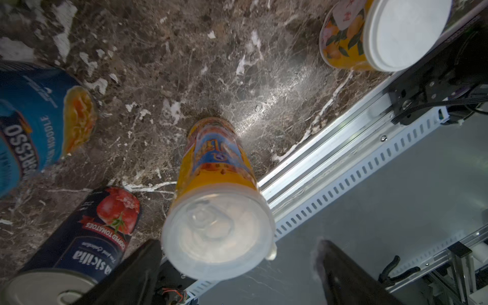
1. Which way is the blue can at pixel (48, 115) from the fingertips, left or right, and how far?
144 mm to the left
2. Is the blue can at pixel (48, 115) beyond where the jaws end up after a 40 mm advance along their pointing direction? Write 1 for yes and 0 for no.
1
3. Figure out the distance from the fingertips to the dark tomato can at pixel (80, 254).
160 mm
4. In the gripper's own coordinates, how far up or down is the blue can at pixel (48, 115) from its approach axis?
53 mm up
